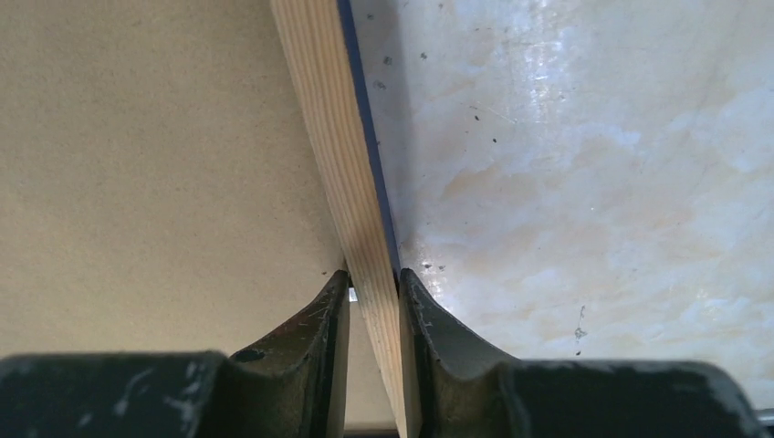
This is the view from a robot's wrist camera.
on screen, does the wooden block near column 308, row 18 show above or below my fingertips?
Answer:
above
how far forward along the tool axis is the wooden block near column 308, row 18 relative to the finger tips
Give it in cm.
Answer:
~2.1 cm
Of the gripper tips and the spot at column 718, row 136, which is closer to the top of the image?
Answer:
the spot at column 718, row 136
